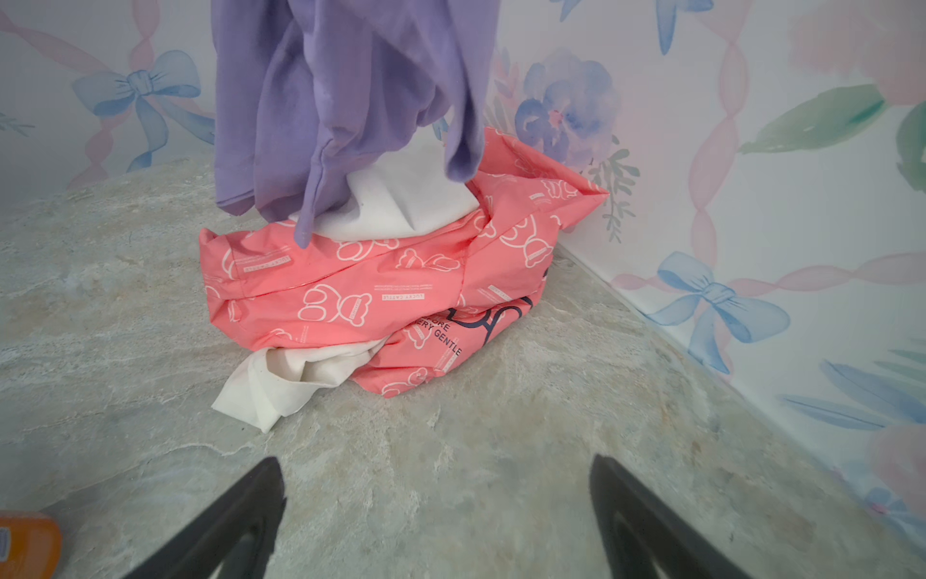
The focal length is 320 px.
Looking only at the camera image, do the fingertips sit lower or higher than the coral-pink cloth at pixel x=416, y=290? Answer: In the camera image, the fingertips appear lower than the coral-pink cloth at pixel x=416, y=290.
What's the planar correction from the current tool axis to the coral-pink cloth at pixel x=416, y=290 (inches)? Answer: You'd move 0.8 inches to the left and 2.4 inches down.
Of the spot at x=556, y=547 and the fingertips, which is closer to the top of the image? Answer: The fingertips are closer to the top edge than the spot at x=556, y=547.
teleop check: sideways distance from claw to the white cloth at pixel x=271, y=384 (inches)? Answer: Something like 5.5 inches to the left.
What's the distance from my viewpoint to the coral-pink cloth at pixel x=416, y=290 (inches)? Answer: Close to 12.8 inches.
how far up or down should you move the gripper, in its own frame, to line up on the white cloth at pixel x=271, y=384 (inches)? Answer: The TCP, moving up or down in the gripper frame to center on the white cloth at pixel x=271, y=384, needs to go 4.1 inches down.
